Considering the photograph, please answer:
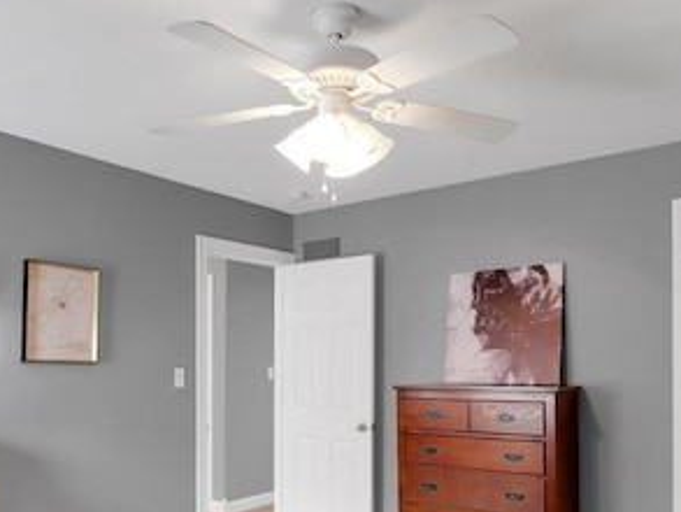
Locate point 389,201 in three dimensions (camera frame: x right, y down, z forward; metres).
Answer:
(0.31, -0.33, 4.57)

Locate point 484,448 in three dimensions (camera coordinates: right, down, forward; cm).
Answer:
(73, 99, 346)

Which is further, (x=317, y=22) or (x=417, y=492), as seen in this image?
(x=417, y=492)

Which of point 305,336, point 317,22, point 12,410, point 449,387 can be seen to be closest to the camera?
point 317,22

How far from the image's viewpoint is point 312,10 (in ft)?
7.20

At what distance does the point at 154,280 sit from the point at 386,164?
146 centimetres

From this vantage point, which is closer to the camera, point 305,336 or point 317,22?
point 317,22

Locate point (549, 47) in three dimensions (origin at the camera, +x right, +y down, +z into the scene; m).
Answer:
(0.71, -0.69, 2.50)

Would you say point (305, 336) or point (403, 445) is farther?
point (305, 336)

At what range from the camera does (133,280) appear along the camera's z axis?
3.81 meters

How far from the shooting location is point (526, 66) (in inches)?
104

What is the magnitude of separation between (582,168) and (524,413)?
4.47 feet

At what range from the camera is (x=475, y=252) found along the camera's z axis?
4.17 m

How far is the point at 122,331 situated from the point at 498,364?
2.13 meters

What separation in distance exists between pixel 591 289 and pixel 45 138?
2.89 m

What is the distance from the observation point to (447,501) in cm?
354

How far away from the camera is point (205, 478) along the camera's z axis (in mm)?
4040

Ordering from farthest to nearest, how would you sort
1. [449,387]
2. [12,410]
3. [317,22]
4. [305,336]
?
[305,336] > [449,387] > [12,410] > [317,22]

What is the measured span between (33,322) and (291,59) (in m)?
1.82

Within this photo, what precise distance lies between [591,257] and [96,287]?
2.63 meters

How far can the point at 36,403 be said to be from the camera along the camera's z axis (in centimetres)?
324

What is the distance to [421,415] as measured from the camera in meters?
3.71

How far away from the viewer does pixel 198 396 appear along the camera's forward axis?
4.09 meters
